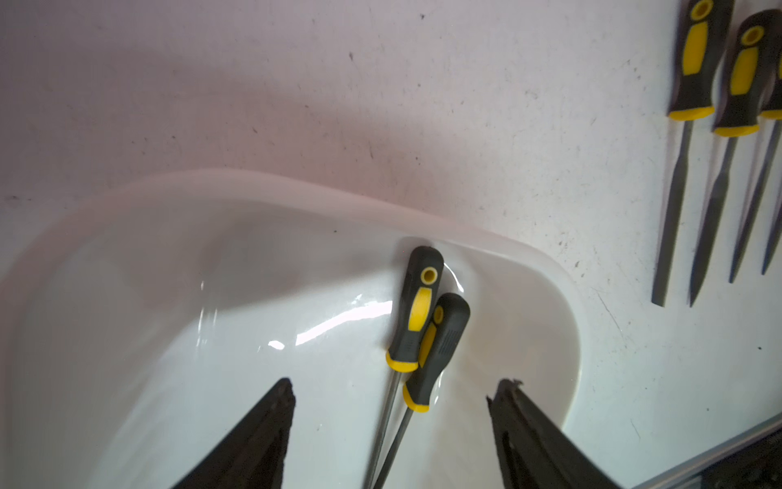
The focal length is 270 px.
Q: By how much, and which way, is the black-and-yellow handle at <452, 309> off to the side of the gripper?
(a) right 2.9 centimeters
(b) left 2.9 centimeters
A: (a)
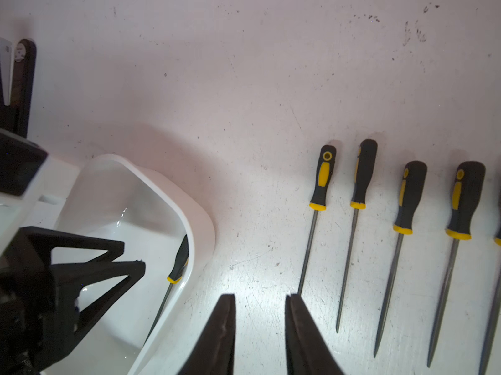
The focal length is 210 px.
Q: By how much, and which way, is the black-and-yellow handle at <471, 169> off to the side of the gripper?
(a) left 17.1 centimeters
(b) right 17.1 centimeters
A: (b)
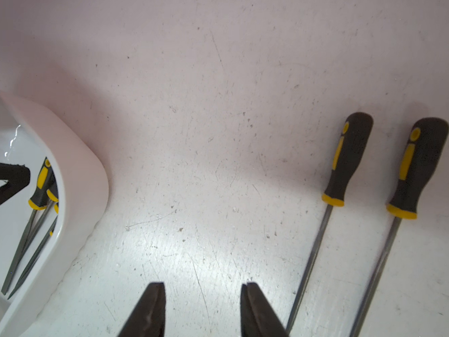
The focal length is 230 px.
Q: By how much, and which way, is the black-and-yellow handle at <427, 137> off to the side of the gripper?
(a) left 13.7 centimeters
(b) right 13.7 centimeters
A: (b)
